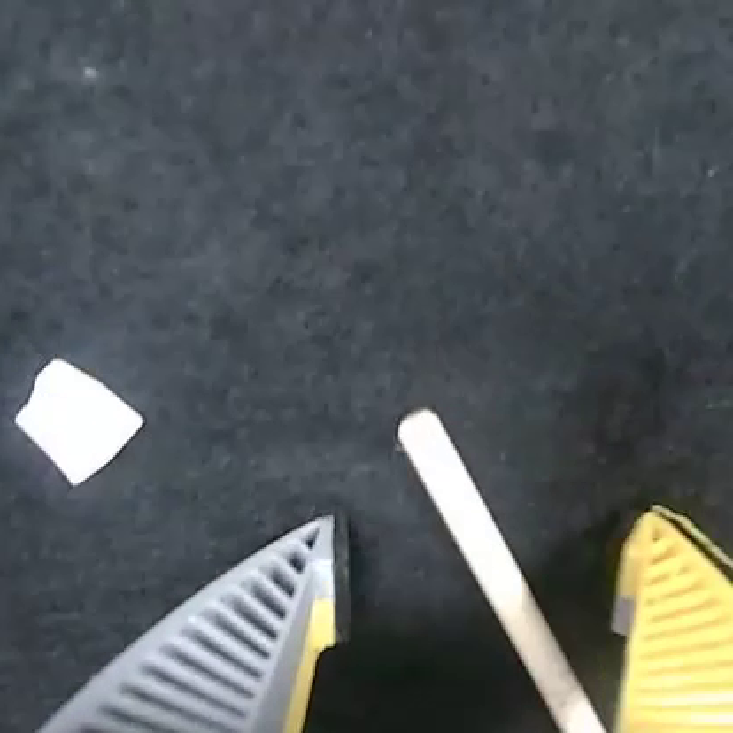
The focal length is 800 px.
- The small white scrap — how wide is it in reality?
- Maybe 1.5 centimeters.
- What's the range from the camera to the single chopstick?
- The depth is 12.1 centimeters.
